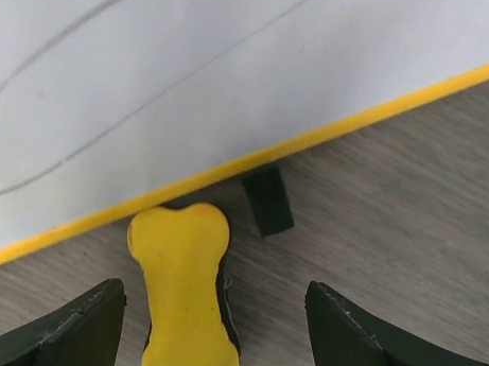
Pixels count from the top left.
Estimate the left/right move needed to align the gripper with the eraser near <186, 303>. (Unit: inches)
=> 0.4 inches left
